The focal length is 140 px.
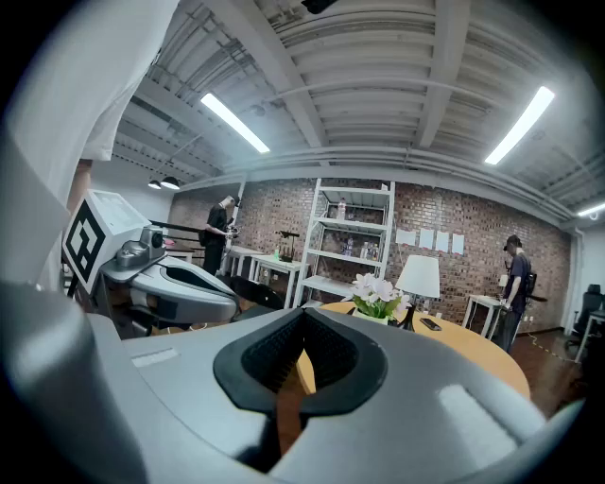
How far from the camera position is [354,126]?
1731 mm

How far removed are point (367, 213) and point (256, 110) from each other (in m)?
2.02

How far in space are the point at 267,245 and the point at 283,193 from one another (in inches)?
42.97

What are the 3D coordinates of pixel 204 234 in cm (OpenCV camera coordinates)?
(-144.4, -7.0, 181.6)

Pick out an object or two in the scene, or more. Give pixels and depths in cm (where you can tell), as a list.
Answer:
- bystander (517, 275)
- brick wall (454, 222)
- lamp (418, 277): 50.2 cm

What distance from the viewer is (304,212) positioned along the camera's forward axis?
2.54 meters

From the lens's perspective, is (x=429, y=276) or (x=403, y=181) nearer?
(x=429, y=276)

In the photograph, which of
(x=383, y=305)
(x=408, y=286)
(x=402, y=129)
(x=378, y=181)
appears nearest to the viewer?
(x=383, y=305)

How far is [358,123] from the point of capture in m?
1.65

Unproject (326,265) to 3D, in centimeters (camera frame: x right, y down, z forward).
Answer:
(35.0, 40.5, 222.5)

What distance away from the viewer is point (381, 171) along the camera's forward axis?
6.772 ft

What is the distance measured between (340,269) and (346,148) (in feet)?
5.89

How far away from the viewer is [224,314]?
0.390 ft

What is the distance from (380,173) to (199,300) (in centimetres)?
264.2

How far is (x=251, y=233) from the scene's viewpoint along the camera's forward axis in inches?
116.57

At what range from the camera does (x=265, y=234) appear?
9.276ft

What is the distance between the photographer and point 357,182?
221.9cm

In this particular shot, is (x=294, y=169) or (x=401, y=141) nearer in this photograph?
(x=401, y=141)
